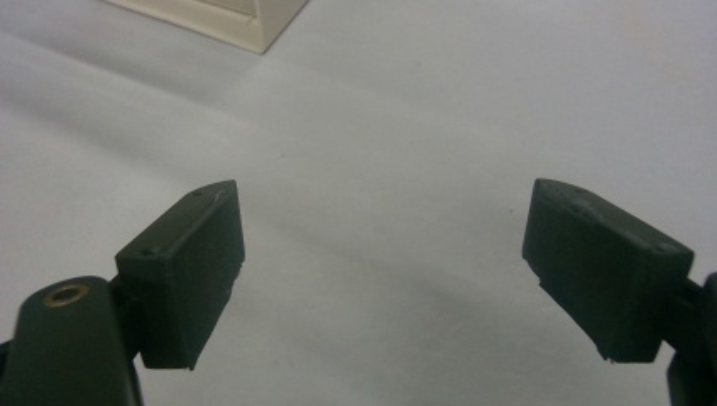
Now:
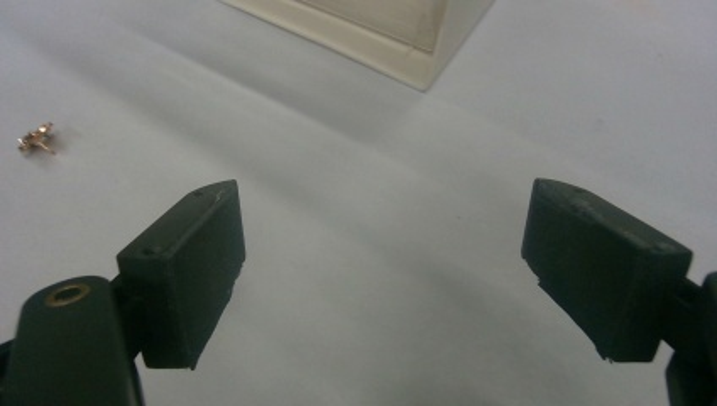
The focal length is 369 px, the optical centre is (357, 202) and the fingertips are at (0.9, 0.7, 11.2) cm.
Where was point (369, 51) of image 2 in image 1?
[212, 24]
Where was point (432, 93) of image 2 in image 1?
[269, 55]
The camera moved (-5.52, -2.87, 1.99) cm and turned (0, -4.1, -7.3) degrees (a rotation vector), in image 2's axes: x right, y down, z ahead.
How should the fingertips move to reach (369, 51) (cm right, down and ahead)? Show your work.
In image 1: (212, 24)
Lens distortion: small
Corrected for the turn = (212, 24) rotated by (0, 4.1, 7.3) degrees = (265, 13)
Parallax in x = 265 - 369 = -104 px
Pixels from centre = 265 - 357 = -92 px
Depth = (focal length * move right - pixels from centre * move ahead) / parallax = (369 * (-5.52) - (-92) * 1.99) / (-104) = (-2036.88 - (-183.08)) / (-104) = -1853.8 / (-104) = 17.8 cm
Right of the camera = (x - centre x) * depth / focal length = (369 - 357) * 17.8 / 369 = 0.6 cm
Down from the camera = (y - centre y) * depth / focal length = (51 - 202) * 17.8 / 369 = -7.3 cm
From the fingertips = (right, down, depth) - fingertips = (0.6, -7.3, 17.8) - (0.9, 0.7, 11.2) = (-0.3, -8.0, 6.6) cm
Is that point where the fingertips would close? no
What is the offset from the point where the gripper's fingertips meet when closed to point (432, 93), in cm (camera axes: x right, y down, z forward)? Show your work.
In image 1: (269, 55)
Lens distortion: small
Corrected for the turn = (269, 55) rotated by (0, 4.1, 7.3) degrees = (315, 49)
Parallax in x = 315 - 432 = -117 px
Pixels from centre = 315 - 357 = -42 px
Depth = (focal length * move right - pixels from centre * move ahead) / parallax = (369 * (-5.52) - (-42) * 1.99) / (-117) = (-2036.88 - (-83.58)) / (-117) = -1953.3 / (-117) = 16.7 cm
Right of the camera = (x - centre x) * depth / focal length = (432 - 357) * 16.7 / 369 = 3.4 cm
Down from the camera = (y - centre y) * depth / focal length = (93 - 202) * 16.7 / 369 = -4.9 cm
From the fingertips = (right, down, depth) - fingertips = (3.4, -4.9, 16.7) - (0.9, 0.7, 11.2) = (2.5, -5.6, 5.5) cm
Is that point where the fingertips would close? no
